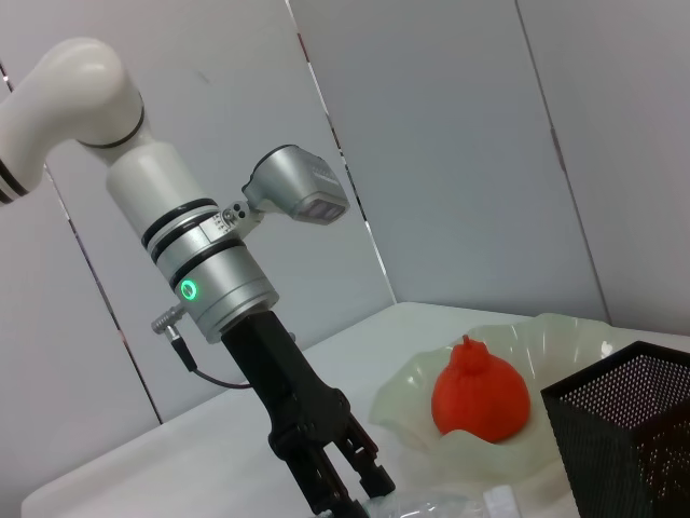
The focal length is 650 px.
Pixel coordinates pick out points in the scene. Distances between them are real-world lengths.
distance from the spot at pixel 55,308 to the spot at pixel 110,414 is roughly 15.9 cm
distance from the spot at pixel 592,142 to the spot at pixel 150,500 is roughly 57.1 cm
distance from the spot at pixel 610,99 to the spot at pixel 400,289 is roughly 49.2 cm
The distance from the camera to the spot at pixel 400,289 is 103.2 cm.
